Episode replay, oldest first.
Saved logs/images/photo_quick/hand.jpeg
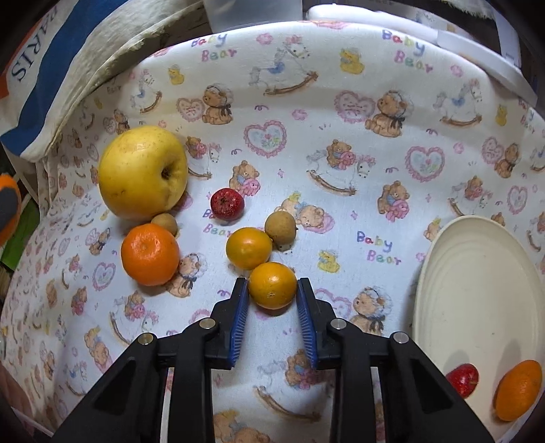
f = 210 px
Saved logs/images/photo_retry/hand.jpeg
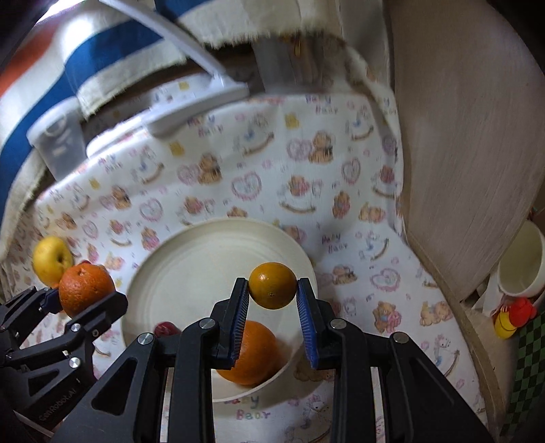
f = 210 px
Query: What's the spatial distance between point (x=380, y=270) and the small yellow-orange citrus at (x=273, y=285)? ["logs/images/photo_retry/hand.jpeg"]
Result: 15.7 centimetres.
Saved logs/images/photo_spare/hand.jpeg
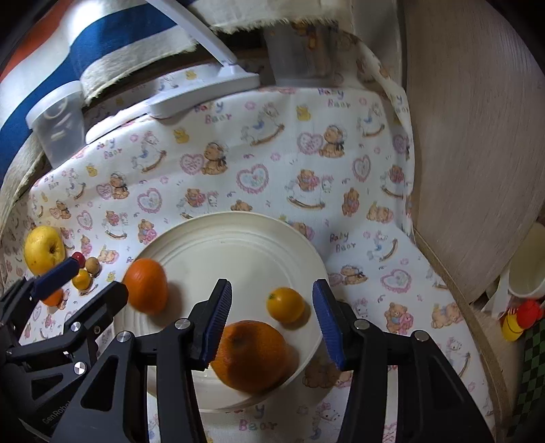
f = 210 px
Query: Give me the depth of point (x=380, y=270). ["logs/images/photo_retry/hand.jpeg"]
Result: 20.9 centimetres.
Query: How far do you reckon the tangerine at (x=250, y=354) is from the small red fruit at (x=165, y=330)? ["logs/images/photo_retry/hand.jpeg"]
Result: 8.8 centimetres.
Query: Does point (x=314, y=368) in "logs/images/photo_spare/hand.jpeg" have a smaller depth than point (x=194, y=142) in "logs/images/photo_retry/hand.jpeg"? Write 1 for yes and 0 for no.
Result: 1
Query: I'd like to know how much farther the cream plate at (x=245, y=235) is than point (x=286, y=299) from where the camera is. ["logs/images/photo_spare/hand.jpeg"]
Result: 7.7 centimetres.
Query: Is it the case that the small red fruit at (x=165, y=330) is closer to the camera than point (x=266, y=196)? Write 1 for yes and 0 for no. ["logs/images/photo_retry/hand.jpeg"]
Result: 1
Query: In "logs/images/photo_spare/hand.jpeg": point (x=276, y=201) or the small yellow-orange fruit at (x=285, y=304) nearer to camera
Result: The small yellow-orange fruit at (x=285, y=304).
